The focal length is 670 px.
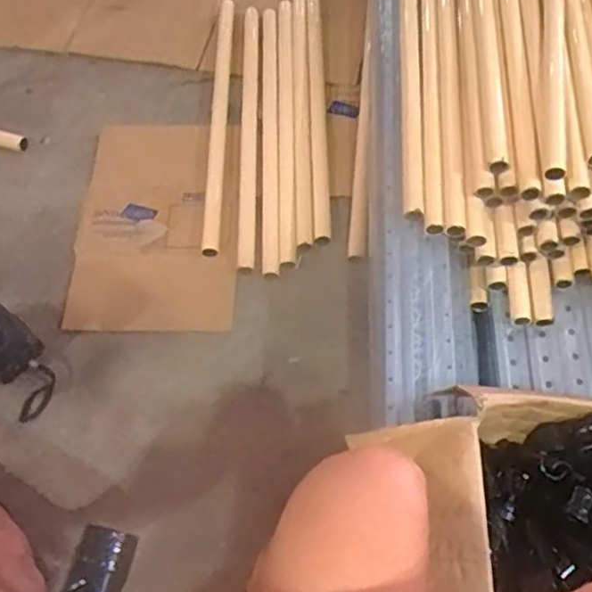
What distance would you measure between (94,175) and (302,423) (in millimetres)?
532

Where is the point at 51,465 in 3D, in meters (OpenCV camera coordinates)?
(-0.332, 0.231, 0.902)

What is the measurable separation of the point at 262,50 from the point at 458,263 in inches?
23.97

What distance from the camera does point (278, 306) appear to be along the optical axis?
39.96 inches

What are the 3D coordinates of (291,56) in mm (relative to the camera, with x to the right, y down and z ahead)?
(-9, -446, 1248)

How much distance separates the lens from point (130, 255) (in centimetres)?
104.6

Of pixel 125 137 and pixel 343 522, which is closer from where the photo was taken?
pixel 343 522

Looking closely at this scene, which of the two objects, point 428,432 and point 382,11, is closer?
point 428,432

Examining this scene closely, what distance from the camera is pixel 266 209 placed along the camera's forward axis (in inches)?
42.43

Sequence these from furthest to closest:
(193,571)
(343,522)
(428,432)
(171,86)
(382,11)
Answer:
(171,86), (382,11), (193,571), (428,432), (343,522)

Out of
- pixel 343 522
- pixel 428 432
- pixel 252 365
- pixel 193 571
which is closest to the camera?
pixel 343 522

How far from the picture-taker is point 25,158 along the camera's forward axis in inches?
44.56

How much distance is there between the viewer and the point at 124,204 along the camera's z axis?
111.6 centimetres

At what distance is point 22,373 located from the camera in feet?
3.084

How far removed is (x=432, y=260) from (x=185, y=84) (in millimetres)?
646

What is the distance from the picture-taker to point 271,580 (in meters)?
0.384

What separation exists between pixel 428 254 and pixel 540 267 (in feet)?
0.526

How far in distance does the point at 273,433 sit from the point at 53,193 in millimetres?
539

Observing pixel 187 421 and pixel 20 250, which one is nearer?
pixel 187 421

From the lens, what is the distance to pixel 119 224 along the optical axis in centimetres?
106.8

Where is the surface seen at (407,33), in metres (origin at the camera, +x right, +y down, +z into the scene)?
(0.175, -0.414, 1.055)

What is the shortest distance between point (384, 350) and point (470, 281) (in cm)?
20.8

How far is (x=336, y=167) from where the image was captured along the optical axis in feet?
3.650
